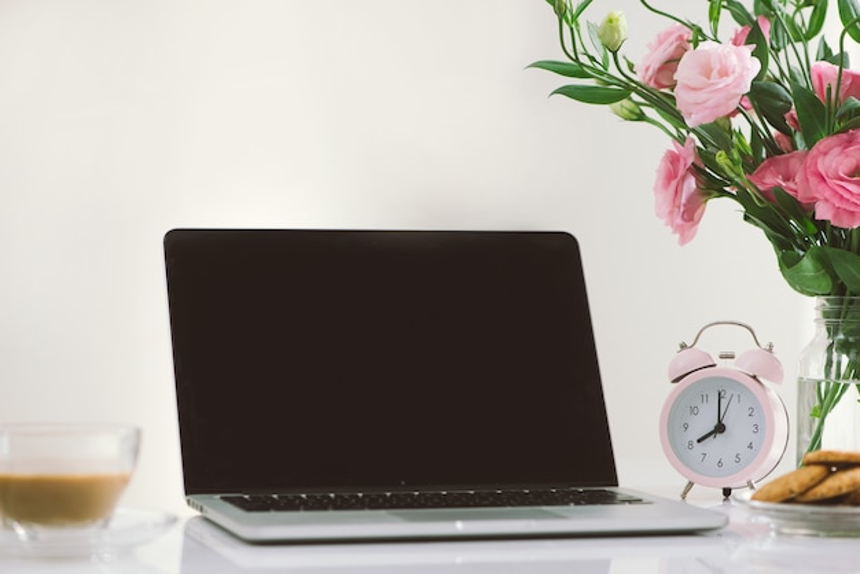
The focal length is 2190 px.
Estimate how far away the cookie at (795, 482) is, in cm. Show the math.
Edges: (753, 500), (829, 467)
Physical span ≈ 5.3 cm
Span in the image = √((829 - 753)² + (500 - 467)²) = 83 px
Depth = focal length · physical span / span in the image = 2190 · 5.3 / 83 = 139.8 cm
